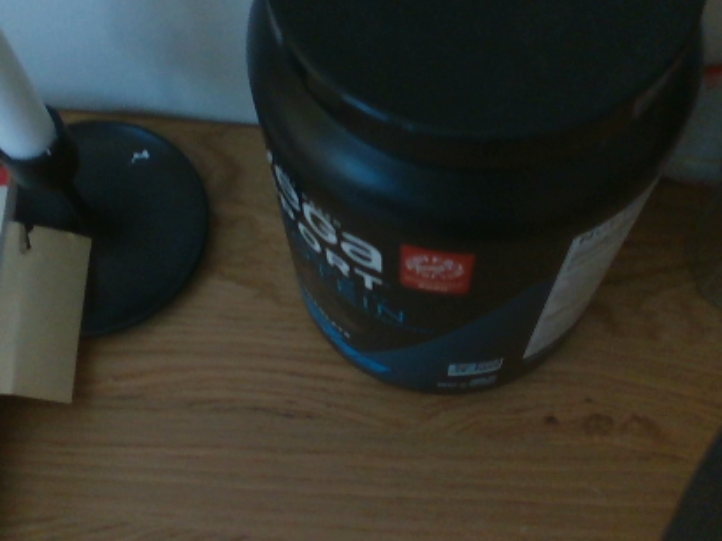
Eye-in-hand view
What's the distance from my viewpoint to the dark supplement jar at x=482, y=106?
About 0.229 m

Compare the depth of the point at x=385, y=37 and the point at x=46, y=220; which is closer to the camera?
The point at x=385, y=37

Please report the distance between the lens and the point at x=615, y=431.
About 0.455 m

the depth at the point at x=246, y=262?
About 0.481 m

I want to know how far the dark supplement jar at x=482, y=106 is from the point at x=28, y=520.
About 0.300 m

